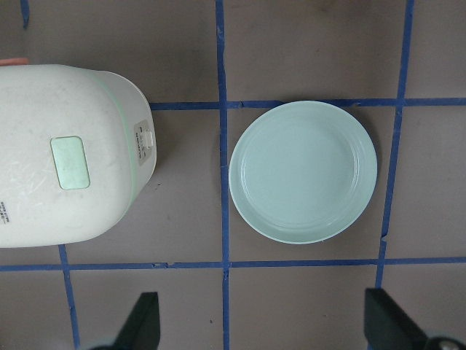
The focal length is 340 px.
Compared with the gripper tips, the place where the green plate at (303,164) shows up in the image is higher.
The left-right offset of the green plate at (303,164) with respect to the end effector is 3.2 in right.
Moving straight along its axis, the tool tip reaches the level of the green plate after 12.3 in.
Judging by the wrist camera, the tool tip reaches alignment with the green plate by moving up.
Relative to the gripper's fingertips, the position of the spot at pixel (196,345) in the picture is lower.
